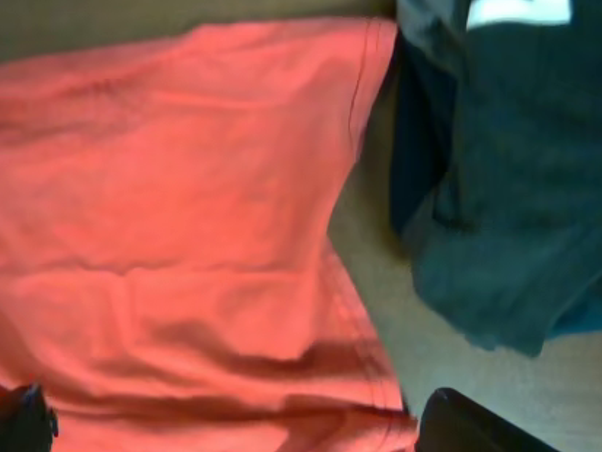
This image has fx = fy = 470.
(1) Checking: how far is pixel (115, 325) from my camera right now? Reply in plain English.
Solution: 0.284 meters, roughly.
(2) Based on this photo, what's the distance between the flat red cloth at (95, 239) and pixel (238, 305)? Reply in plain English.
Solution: ~0.100 meters
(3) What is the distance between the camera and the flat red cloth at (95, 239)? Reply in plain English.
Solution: About 0.286 meters from the camera.
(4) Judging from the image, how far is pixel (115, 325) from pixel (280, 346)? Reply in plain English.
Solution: ~0.104 meters
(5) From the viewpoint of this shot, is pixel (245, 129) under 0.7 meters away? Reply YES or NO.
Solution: YES.
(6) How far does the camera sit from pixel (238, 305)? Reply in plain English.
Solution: Close to 0.286 meters.
